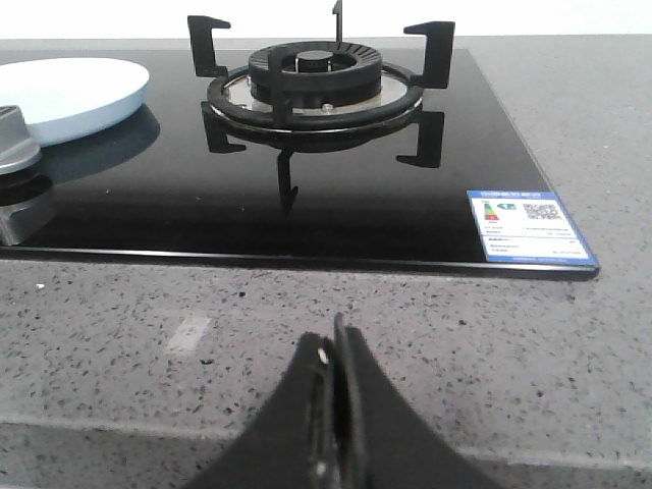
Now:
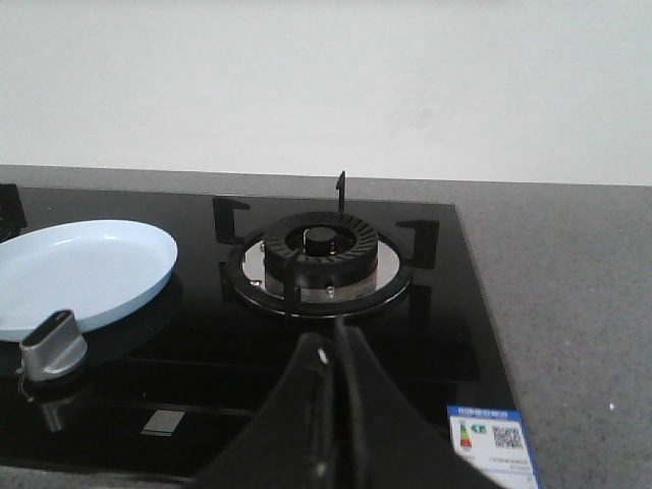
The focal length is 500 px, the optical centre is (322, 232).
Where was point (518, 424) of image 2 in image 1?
[554, 201]
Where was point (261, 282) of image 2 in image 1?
[247, 106]
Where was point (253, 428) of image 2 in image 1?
on the gripper
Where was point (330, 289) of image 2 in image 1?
[327, 107]
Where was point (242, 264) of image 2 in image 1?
[226, 94]
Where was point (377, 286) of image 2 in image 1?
[382, 103]
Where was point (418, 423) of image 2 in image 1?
on the gripper
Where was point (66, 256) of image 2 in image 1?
[26, 92]
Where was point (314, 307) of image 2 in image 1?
[308, 118]
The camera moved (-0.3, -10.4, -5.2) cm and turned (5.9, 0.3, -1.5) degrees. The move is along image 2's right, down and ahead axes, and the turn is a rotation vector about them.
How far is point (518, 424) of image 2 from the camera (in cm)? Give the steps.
In image 1: (554, 201)
Lens distortion: small
Corrected for the turn = (554, 201) rotated by (-5.9, -0.3, 1.5) degrees = (551, 259)
Disparity in y = 259 − 424 = -165 px
Pixels from centre = 259 − 232 = 27 px
Depth = (focal length × move down − pixels from centre × move ahead) ÷ disparity = (500 × (-10.4) − 27 × (-5.2)) ÷ (-165) = (-5200 − (-140.4)) ÷ (-165) = -5059.6 ÷ (-165) = 30.7 cm
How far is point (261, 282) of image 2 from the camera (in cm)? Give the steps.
In image 1: (247, 106)
Lens distortion: small
Corrected for the turn = (247, 106) rotated by (-5.9, -0.3, 1.5) degrees = (248, 158)
Disparity in y = 158 − 282 = -124 px
Pixels from centre = 158 − 232 = -74 px
Depth = (focal length × move down − pixels from centre × move ahead) ÷ disparity = (500 × (-10.4) − (-74) × (-5.2)) ÷ (-124) = (-5200 − 384.8) ÷ (-124) = -5584.8 ÷ (-124) = 45.0 cm
